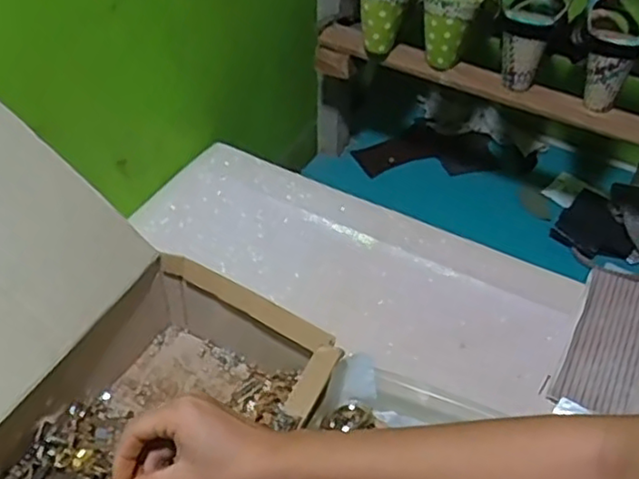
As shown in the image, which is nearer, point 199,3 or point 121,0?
point 121,0

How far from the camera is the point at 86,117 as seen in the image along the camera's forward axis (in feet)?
2.367

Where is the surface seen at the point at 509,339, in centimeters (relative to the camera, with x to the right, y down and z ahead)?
(20.3, 10.7, 68.9)

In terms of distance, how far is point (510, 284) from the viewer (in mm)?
736

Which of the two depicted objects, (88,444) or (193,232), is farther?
(193,232)

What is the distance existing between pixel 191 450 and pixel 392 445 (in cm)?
12.8

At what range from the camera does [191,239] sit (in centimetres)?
79.7

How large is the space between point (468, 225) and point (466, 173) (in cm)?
9.5

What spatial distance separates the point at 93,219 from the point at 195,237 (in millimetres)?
207

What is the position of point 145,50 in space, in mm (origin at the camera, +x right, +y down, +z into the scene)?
(-184, -200, 764)

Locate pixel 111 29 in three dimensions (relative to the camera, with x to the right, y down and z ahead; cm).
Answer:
(-20.4, -20.6, 71.2)

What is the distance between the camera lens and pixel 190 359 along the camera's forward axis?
671 millimetres

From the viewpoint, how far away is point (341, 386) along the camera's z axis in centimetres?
59.2

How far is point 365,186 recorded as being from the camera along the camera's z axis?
1.089 m

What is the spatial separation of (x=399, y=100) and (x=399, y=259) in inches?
22.67

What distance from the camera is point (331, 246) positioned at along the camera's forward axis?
785 mm

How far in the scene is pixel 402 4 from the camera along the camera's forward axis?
0.824 m

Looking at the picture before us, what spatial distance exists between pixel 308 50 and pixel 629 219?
0.557 meters

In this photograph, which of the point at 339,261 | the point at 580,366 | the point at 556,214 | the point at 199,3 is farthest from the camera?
the point at 556,214

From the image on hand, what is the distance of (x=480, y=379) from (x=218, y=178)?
0.410 m

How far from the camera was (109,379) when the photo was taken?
656 millimetres

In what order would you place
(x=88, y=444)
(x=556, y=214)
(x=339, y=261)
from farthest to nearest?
1. (x=556, y=214)
2. (x=339, y=261)
3. (x=88, y=444)
